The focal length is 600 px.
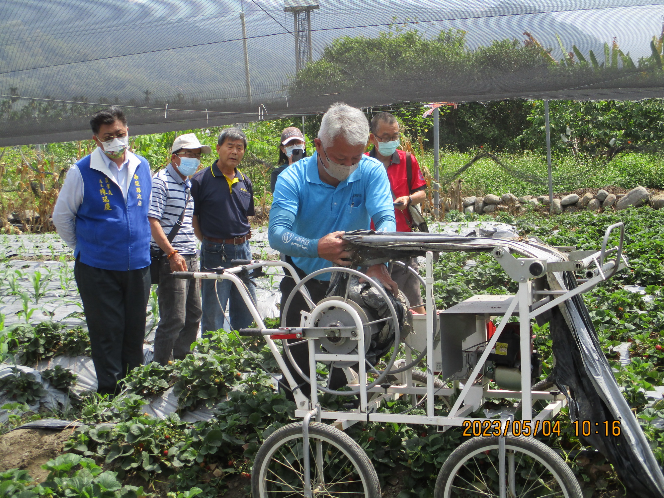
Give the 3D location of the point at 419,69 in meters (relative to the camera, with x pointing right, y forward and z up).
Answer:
(0.67, 4.58, 1.38)

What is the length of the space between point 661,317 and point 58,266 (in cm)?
619

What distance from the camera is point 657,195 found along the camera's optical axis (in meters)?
13.4

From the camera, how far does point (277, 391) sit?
3.57 m

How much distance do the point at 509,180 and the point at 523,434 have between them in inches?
615

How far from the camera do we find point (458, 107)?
2477 centimetres

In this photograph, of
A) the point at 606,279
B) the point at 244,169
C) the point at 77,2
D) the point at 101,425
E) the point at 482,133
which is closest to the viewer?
the point at 606,279

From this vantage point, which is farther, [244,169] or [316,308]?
[244,169]

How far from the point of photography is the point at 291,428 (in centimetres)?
254

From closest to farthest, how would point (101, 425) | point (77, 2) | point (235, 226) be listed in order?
point (101, 425)
point (77, 2)
point (235, 226)

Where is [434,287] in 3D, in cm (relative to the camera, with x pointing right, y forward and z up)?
(93, 542, -35)

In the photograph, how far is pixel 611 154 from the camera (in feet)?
53.7

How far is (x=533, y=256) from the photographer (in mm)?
2203

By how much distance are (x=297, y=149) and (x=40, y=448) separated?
296cm

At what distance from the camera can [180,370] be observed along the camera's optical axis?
3.90m

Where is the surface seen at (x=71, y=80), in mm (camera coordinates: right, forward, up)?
(-1840, 4211, 1193)

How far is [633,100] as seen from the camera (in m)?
4.82

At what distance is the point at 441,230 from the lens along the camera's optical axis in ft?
27.8

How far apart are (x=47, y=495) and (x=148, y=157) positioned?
29.3ft

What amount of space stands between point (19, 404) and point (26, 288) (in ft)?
9.19

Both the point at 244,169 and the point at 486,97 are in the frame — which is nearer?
the point at 486,97

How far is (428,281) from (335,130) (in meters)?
0.84
